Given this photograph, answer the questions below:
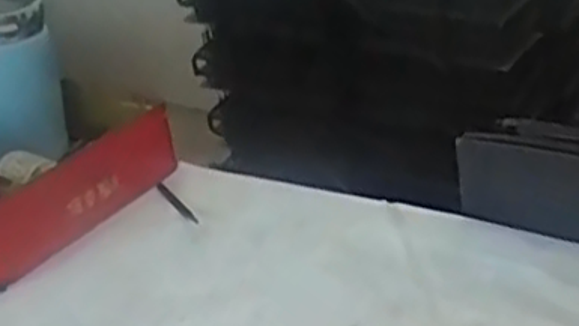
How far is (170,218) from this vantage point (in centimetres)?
65.0

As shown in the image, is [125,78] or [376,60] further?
[125,78]

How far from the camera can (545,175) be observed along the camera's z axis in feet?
1.854

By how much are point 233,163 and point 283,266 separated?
1.016 m

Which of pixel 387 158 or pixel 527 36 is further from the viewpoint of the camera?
pixel 387 158

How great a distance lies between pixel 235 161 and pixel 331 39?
32.2cm

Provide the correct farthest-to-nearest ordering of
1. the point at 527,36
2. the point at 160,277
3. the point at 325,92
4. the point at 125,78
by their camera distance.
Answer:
the point at 125,78, the point at 325,92, the point at 527,36, the point at 160,277

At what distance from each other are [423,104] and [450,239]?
764 mm

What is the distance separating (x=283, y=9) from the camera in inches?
55.51

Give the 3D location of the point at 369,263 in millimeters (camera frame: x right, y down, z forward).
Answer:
(51, 64, 579)

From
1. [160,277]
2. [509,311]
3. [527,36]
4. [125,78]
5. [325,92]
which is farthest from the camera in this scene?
[125,78]

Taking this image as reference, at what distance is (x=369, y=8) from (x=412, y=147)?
0.734 ft

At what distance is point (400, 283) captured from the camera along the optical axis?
0.558 meters

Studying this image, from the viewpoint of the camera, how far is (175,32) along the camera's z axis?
1.966 meters

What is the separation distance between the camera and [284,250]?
602mm

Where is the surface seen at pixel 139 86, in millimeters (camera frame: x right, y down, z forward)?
(-336, -172, 2082)

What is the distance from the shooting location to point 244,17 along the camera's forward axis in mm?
1441

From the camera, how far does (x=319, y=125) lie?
1476 millimetres

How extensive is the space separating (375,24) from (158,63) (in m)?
0.795

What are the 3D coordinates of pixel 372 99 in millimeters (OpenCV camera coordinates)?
(125, -96, 1389)

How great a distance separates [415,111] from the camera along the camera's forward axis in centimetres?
135.7

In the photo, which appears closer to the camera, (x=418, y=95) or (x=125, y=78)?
(x=418, y=95)

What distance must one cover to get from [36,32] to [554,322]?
0.440 metres
